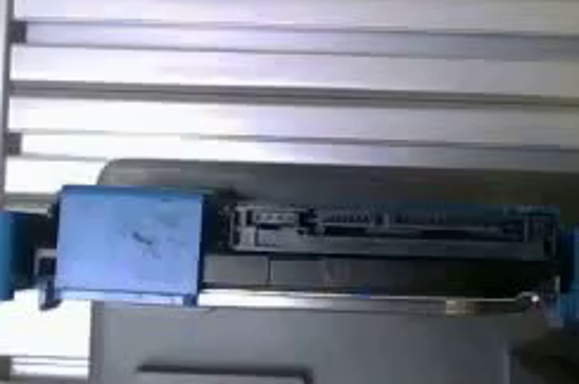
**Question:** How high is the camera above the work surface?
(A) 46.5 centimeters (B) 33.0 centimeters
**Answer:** B

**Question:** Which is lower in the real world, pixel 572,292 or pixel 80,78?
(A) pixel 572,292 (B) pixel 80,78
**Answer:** B

